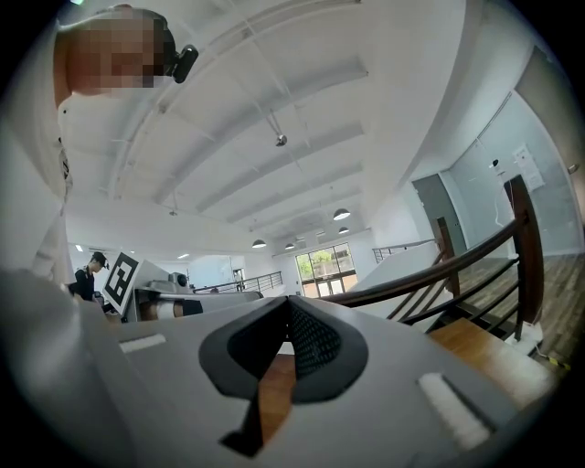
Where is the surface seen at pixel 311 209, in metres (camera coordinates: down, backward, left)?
(-0.917, -6.261, -0.954)

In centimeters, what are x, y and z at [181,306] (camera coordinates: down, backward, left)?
(8.3, -11.5, 11.7)

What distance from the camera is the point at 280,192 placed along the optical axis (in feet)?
17.228

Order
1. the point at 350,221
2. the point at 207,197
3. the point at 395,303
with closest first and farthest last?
the point at 395,303, the point at 207,197, the point at 350,221

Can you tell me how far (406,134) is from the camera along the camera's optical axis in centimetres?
158.0

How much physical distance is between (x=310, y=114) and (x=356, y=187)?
4.023m

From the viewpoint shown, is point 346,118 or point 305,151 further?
point 305,151

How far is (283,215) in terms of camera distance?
650.2 cm

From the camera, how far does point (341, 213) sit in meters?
4.378

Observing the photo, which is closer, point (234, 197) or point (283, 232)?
point (234, 197)

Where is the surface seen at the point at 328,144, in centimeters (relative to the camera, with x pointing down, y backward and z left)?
(-225.8, -328.5, -101.6)

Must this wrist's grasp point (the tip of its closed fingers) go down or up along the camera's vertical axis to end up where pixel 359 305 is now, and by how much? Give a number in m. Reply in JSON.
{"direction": "down", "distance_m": 0.384}

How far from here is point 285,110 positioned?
7.462 ft

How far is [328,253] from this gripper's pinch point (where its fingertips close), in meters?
7.737

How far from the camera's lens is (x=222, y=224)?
6098mm

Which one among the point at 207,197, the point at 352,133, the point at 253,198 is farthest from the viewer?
the point at 253,198

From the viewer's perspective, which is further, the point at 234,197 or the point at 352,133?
the point at 234,197

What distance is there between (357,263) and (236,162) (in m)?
7.191

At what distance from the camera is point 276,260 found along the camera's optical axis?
7586 millimetres

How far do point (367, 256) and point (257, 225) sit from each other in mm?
6055

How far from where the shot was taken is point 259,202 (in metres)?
5.562

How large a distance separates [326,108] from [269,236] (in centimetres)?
633.8

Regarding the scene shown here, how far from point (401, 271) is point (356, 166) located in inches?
159.00

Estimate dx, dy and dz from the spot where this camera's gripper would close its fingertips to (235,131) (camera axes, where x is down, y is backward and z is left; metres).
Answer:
(-2.070, -2.271, 1.116)

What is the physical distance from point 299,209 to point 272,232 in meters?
2.043

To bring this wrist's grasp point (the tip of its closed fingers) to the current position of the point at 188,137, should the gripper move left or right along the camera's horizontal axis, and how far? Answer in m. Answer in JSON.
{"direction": "left", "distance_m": 2.124}

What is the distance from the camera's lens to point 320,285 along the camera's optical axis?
23.542 feet
